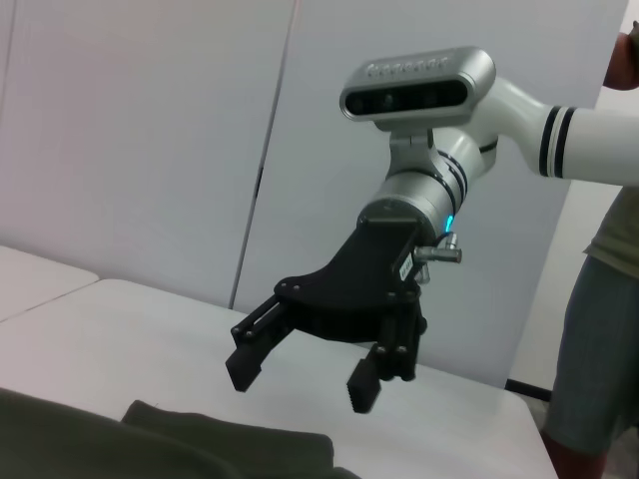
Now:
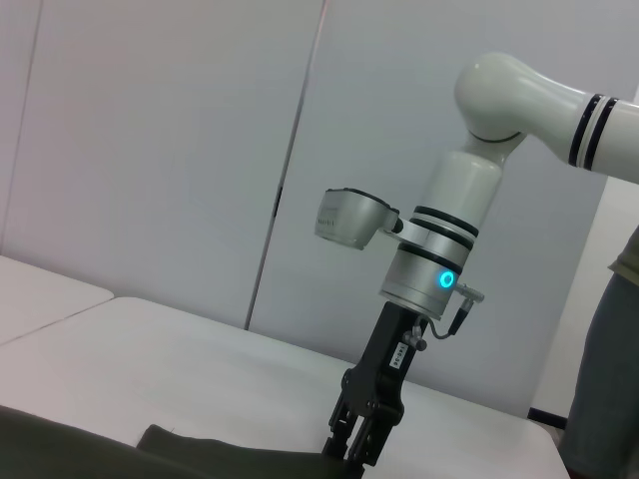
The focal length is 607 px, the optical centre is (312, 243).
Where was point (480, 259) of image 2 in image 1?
[458, 236]
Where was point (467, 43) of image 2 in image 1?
[443, 22]
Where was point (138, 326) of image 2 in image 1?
[123, 307]
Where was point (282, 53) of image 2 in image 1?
[260, 34]
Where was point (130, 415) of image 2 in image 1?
[115, 392]
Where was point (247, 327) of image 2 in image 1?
[231, 306]
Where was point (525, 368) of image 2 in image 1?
[502, 341]
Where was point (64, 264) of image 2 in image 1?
[49, 248]
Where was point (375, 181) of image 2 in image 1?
[355, 160]
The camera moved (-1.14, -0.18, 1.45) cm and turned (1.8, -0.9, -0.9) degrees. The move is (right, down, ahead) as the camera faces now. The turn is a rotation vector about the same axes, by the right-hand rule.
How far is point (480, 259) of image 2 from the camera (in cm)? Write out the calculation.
Match in image 1: (458, 236)
Lens distortion: small
Without the rotation = (458, 236) rotated by (-1.8, 0.9, 0.9) degrees = (468, 257)
Disparity in x = 468 - 480 = -12 px
Pixels from centre = 468 - 312 = 156 px
Depth = (focal length * move right - pixels from centre * move ahead) / disparity = (607 * (-1.14) - 156 * 1.45) / (-12) = (-691.98 - 226.2) / (-12) = -918.18 / (-12) = 76.5 cm
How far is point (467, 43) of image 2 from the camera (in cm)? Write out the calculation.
Match in image 1: (443, 22)
Lens distortion: small
Without the rotation = (443, 22) rotated by (-1.8, 0.9, 0.9) degrees = (455, 45)
Disparity in x = 455 - 467 = -12 px
Pixels from centre = 455 - 312 = 143 px
Depth = (focal length * move right - pixels from centre * move ahead) / disparity = (607 * (-1.14) - 143 * 1.45) / (-12) = (-691.98 - 207.35) / (-12) = -899.33 / (-12) = 74.9 cm
